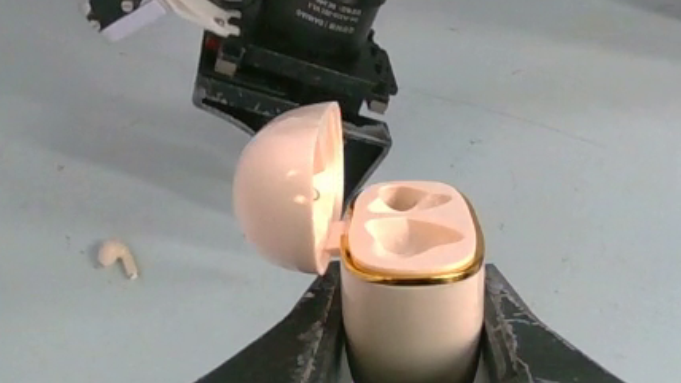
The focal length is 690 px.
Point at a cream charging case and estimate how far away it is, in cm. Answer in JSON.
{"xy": [404, 240], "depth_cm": 10.5}
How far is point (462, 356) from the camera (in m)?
0.103
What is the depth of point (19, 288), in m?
0.441
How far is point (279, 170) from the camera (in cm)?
9.8
